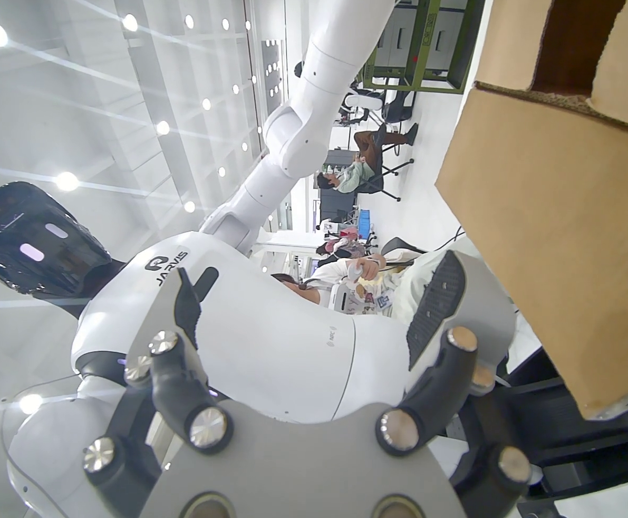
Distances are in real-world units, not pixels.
Tell me how far it is between pixel (408, 199) and pixel (251, 395).
Answer:
296.0 cm.
How far is pixel (251, 395) from me, looking through this camera?
Answer:
37.7 cm.
What depth would a depth sensor at the camera report for pixel (408, 199)?
Answer:
293.2 cm.
Depth check: which is nearer the camera, pixel (205, 346) or pixel (402, 255)?
Answer:
Pixel (205, 346).
